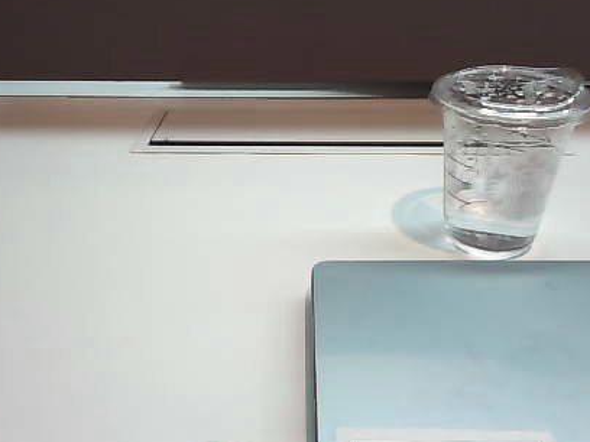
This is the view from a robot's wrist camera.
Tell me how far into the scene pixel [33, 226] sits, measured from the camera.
Approximately 0.478 m.
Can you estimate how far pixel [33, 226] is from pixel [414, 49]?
0.421 m
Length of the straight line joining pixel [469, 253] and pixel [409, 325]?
Around 0.114 m, point to point.
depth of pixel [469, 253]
0.440 m, roughly.
